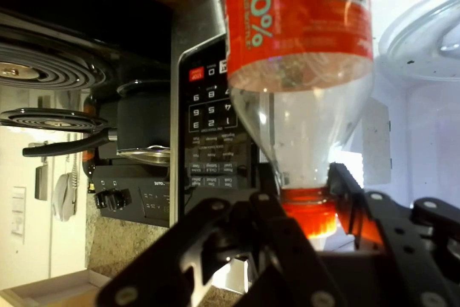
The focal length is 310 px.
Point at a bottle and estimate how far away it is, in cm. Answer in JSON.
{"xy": [299, 41], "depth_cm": 12.8}
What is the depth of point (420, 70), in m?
0.380
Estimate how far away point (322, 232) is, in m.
0.144
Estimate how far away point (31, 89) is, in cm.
49.4
